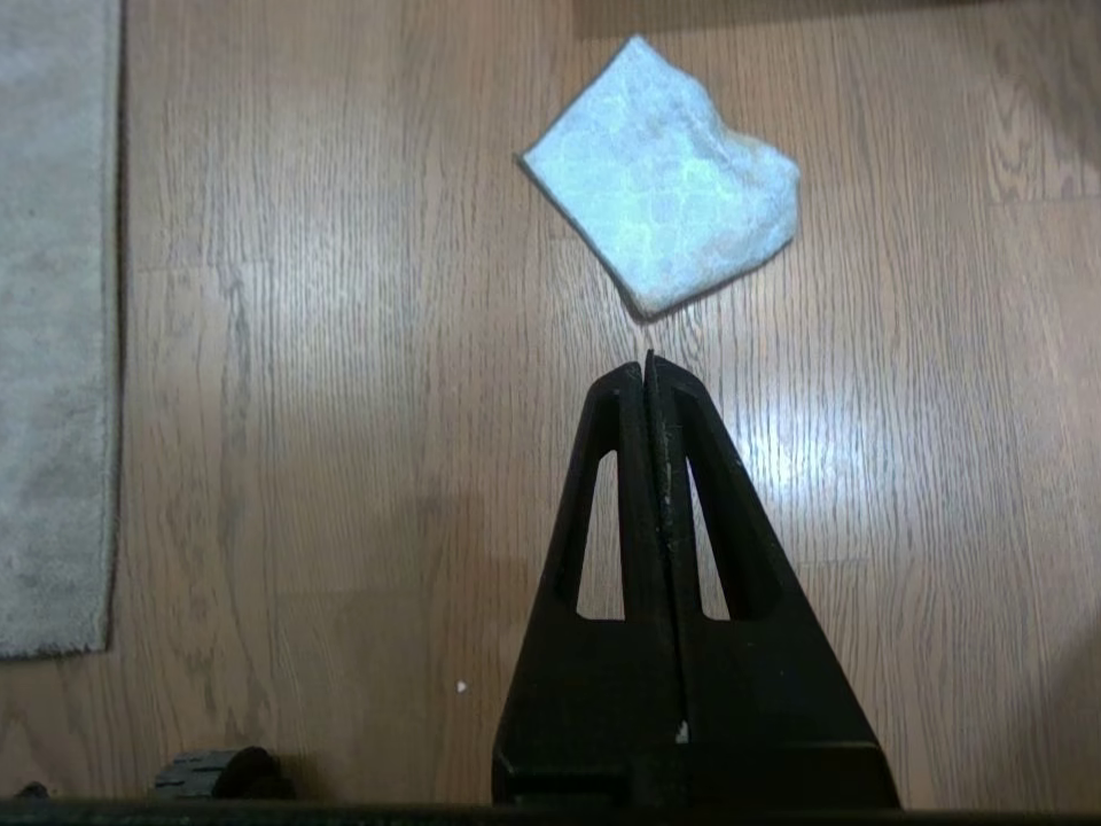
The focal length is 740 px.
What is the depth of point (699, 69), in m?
0.667
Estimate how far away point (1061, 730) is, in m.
0.581
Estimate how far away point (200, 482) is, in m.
0.654
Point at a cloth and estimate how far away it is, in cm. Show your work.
Position in the image: (665, 172)
Edges: (571, 104), (751, 271)
Size in pixels = sqrt((751 - 571)^2 + (271 - 104)^2) = 246 px
Physical size: about 21.9 cm
Distance from the camera = focal length * physical size / size in pixels = 740 * 21.9 / 246 = 65.9 cm
